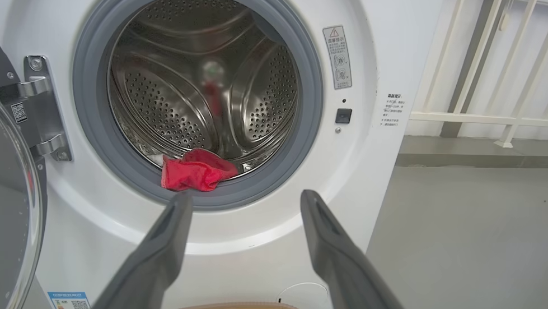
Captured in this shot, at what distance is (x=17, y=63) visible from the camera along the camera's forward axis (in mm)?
303

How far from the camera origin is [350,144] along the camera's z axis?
1.413 ft

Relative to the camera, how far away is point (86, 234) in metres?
0.396

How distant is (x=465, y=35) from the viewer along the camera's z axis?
151.8 centimetres

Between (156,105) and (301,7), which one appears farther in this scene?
(156,105)

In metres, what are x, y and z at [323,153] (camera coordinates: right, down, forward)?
(0.076, 0.000, 0.430)

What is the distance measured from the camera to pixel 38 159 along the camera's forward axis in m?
0.310

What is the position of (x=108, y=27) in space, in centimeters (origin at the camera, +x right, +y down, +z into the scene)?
(-19.3, -14.8, 31.2)

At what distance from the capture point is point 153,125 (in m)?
0.734

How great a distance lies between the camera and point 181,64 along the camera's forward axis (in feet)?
2.214

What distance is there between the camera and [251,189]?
0.435 metres

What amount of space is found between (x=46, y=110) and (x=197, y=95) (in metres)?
0.407

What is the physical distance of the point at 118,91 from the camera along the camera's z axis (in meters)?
0.672

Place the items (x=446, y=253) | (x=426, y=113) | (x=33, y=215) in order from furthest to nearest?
(x=426, y=113)
(x=446, y=253)
(x=33, y=215)

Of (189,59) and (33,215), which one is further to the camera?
(189,59)

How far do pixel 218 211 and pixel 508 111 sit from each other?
75.60 inches

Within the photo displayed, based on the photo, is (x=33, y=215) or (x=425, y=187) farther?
(x=425, y=187)

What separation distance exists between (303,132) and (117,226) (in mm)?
326

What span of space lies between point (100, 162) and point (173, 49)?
15.01 inches

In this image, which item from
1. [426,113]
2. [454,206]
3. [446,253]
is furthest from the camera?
[426,113]

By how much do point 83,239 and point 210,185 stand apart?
216 millimetres

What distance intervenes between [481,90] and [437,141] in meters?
0.391

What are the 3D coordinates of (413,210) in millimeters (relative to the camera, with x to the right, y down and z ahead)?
(529, 213, 1056)
